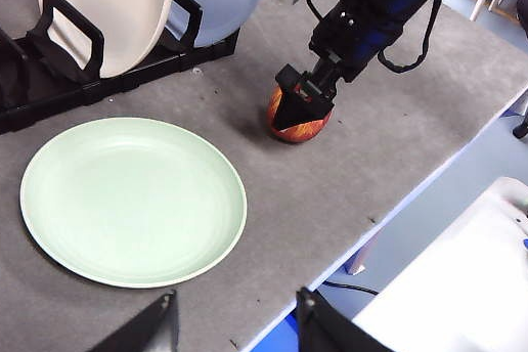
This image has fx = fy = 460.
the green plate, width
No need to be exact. 20cm.
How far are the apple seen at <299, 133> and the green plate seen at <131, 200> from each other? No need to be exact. 21cm.
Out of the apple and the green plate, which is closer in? The green plate.
